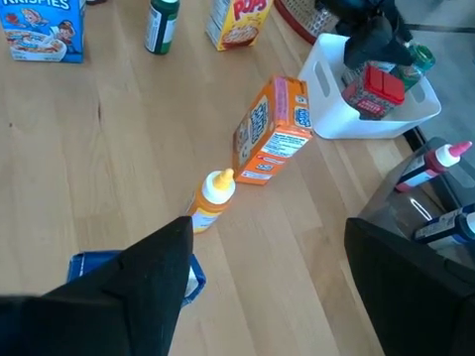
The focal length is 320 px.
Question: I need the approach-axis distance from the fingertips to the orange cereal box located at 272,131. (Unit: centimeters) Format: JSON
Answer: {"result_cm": 21.1}

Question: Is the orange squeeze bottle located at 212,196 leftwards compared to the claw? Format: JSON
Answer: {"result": true}

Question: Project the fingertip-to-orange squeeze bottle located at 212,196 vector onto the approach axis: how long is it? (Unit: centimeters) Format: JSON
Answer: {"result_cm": 16.0}

